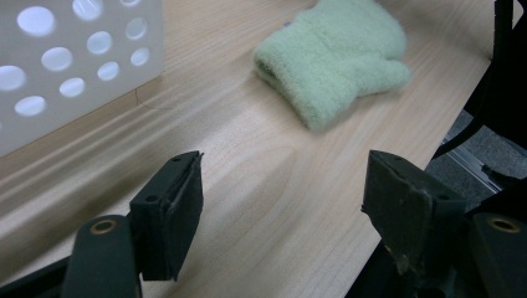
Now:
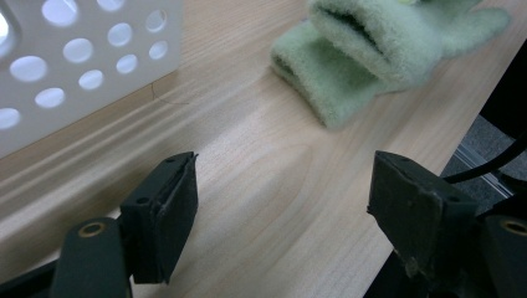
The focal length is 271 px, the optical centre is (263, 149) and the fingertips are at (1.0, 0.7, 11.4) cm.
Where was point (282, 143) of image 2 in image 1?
[266, 146]
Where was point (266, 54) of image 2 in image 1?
[249, 58]
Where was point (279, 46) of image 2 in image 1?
[261, 51]
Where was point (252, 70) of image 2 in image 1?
[236, 74]
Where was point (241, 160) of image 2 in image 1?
[225, 164]
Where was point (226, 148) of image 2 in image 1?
[210, 152]
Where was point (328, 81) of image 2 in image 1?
[310, 84]
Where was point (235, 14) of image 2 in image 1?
[219, 19]
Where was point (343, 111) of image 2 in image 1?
[325, 113]
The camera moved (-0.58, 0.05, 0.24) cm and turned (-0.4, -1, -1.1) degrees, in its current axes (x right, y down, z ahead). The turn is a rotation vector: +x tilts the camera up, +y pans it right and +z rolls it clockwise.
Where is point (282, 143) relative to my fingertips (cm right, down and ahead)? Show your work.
In image 1: (266, 146)
Lens distortion: small
With the camera's turn undone = (266, 146) rotated by (0.4, 1, 1.1) degrees = (271, 144)
Parallax in x = 271 − 282 = -11 px
Pixels from centre = 271 − 263 = 8 px
Depth = (focal length × move right − pixels from centre × move ahead) / parallax = (271 × (-0.58) − 8 × 0.24) / (-11) = (-157.18 − 1.92) / (-11) = -159.1 / (-11) = 14.5 cm
Right of the camera = (x − centre x) × depth / focal length = (282 − 263) × 14.5 / 271 = 1.0 cm
Down from the camera = (y − centre y) × depth / focal length = (143 − 149) × 14.5 / 271 = -0.3 cm
Offset = (right, down, depth) − fingertips = (1.0, -0.3, 14.5) − (1.0, 0.7, 11.4) = (0.0, -1.0, 3.1) cm
Would closing now pinch that exact spot? no
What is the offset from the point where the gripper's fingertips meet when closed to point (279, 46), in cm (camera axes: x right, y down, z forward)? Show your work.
In image 1: (261, 51)
Lens distortion: small
With the camera's turn undone = (261, 51) rotated by (0.4, 1, 1.1) degrees = (268, 49)
Parallax in x = 268 − 279 = -11 px
Pixels from centre = 268 − 263 = 5 px
Depth = (focal length × move right − pixels from centre × move ahead) / parallax = (271 × (-0.58) − 5 × 0.24) / (-11) = (-157.18 − 1.2) / (-11) = -158.38 / (-11) = 14.4 cm
Right of the camera = (x − centre x) × depth / focal length = (279 − 263) × 14.4 / 271 = 0.9 cm
Down from the camera = (y − centre y) × depth / focal length = (46 − 149) × 14.4 / 271 = -5.5 cm
Offset = (right, down, depth) − fingertips = (0.9, -5.5, 14.4) − (1.0, 0.7, 11.4) = (-0.1, -6.2, 3.0) cm
Would closing now pinch that exact spot? no
